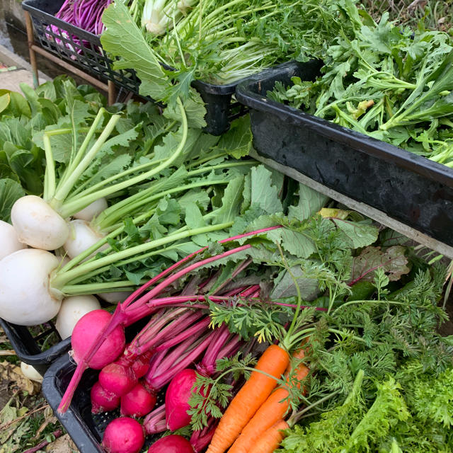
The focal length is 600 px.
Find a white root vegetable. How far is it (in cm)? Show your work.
Pixel: (38, 224)
Endpoints: (14, 203), (62, 244)
Apparent size = sqrt((62 - 14)**2 + (244 - 203)**2) = 63 px
True size ~ 10.9 cm
Depth = focal length * true size / apparent size = 600 * 10.9 / 63 = 103.8 cm
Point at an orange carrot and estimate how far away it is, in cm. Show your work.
Pixel: (268, 412)
Endpoints: (237, 452), (304, 353)
Apparent size = sqrt((304 - 237)**2 + (452 - 353)**2) = 120 px
True size ~ 17.3 cm
Depth = focal length * true size / apparent size = 600 * 17.3 / 120 = 86.5 cm
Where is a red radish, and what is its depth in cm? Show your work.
Pixel: (90, 335)
Endpoints: (84, 315), (110, 362)
Apparent size = sqrt((110 - 84)**2 + (362 - 315)**2) = 54 px
True size ~ 8.4 cm
Depth = focal length * true size / apparent size = 600 * 8.4 / 54 = 93.3 cm
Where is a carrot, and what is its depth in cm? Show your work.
Pixel: (270, 438)
Endpoints: (248, 452), (286, 422)
Apparent size = sqrt((286 - 248)**2 + (452 - 422)**2) = 48 px
True size ~ 6.8 cm
Depth = focal length * true size / apparent size = 600 * 6.8 / 48 = 85.0 cm
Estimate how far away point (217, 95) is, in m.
1.102
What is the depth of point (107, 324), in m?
0.936
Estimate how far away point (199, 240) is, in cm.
103.1
